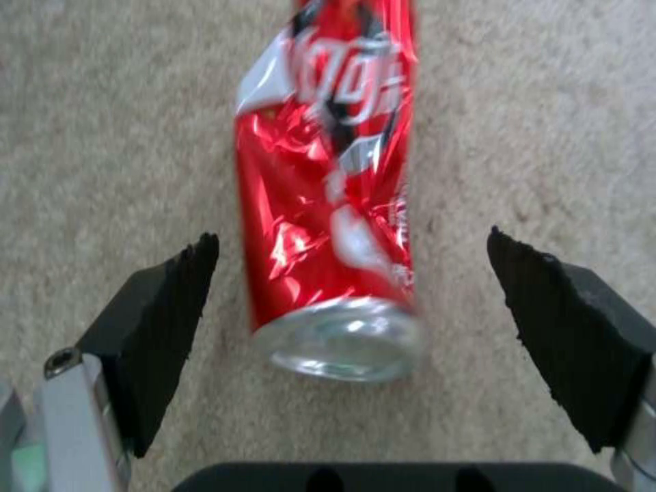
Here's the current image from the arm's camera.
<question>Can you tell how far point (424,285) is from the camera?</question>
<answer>Approximately 13.6 centimeters</answer>
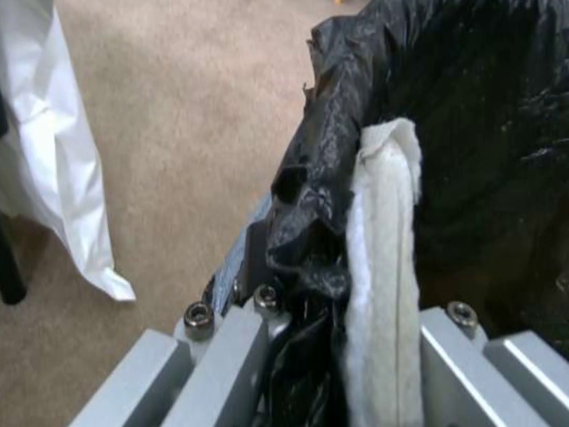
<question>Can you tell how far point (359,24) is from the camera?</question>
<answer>Approximately 12.1 centimeters</answer>
